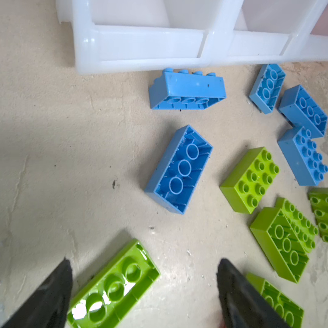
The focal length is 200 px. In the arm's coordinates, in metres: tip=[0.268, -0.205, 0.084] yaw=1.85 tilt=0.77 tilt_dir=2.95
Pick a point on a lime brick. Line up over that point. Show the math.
Lime brick: at (114, 290)
Where the gripper would land: (105, 240)
Offset right in the picture ≈ 0.005 m
Offset up in the picture ≈ -0.032 m
Picture right, in the arm's axes = (cos(yaw), sin(yaw)) = (cos(1.85), sin(1.85)) = (-0.276, 0.961)
Picture up, in the arm's axes = (-sin(yaw), cos(yaw)) = (-0.961, -0.276)
Move = offset right · picture right + offset up · picture up = 0.005 · (-0.276, 0.961) + (-0.032) · (-0.961, -0.276) = (0.029, 0.014) m
Target = tip + move = (0.268, -0.205) + (0.029, 0.014) = (0.297, -0.191) m
Distance to move = √(0.029² + 0.014²) = 0.032 m
Lined up to begin with (within 0.02 m)? 0.032 ≥ 0.02, so no
